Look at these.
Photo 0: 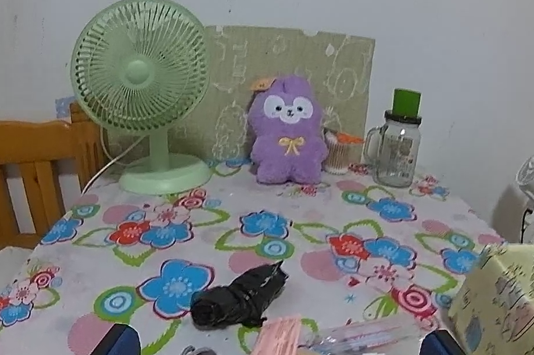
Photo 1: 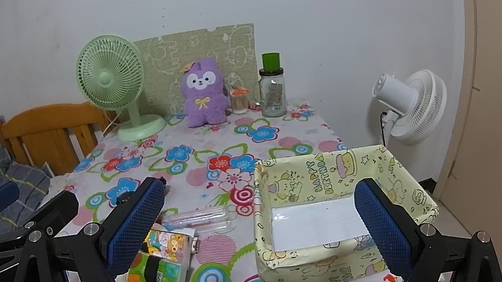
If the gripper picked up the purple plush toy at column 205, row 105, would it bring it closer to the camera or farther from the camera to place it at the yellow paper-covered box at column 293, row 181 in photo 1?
Closer.
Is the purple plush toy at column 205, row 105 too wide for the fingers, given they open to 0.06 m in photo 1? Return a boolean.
True
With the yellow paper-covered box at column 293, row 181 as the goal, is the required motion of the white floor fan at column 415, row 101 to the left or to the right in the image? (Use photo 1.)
Left.
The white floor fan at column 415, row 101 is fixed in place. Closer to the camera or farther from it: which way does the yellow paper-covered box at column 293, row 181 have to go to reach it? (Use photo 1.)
Farther.
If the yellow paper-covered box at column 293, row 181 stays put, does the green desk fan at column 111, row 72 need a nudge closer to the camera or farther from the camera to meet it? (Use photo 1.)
Closer.
